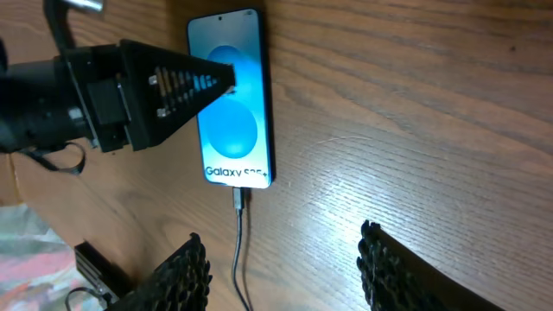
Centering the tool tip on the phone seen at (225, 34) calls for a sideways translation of 4.3 cm left.
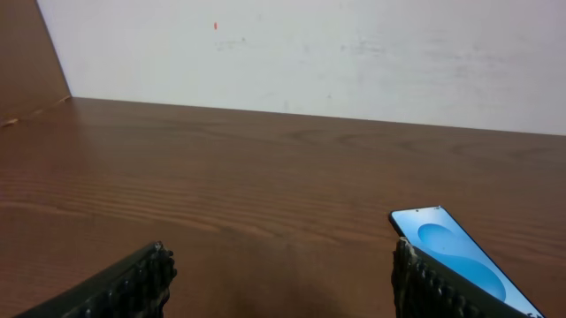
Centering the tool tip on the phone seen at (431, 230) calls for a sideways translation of 16.4 cm right.
